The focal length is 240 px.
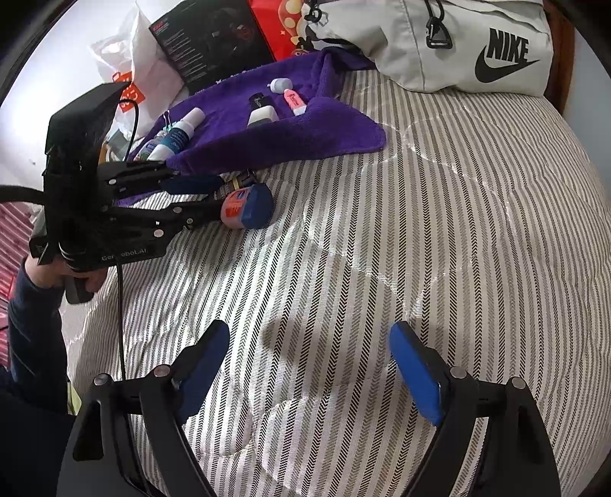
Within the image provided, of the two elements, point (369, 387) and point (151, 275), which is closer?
point (369, 387)

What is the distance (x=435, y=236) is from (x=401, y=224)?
0.077ft

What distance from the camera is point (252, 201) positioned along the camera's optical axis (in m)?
0.159

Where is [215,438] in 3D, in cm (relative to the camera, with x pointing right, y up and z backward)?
(-6.2, -11.7, -11.2)

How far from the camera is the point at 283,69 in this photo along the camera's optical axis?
0.857ft

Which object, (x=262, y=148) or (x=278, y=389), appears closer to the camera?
(x=278, y=389)

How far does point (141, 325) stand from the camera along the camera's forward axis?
0.168 m

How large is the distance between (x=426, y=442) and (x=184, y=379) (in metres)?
0.118

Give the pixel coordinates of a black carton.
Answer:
[206,41]

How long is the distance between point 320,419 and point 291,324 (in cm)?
5.8

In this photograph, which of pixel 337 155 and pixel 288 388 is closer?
pixel 288 388

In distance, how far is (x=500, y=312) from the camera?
98 mm

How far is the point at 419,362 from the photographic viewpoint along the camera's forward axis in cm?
7.6

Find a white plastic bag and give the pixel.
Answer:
(126,64)

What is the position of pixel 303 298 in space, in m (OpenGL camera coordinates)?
(-0.004, -0.023, -0.138)

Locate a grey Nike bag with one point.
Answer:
[458, 46]

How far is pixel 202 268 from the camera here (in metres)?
0.171

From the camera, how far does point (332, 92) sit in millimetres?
196

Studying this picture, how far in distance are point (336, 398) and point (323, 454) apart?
0.036 metres

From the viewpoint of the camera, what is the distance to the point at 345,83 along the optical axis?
9.40 inches
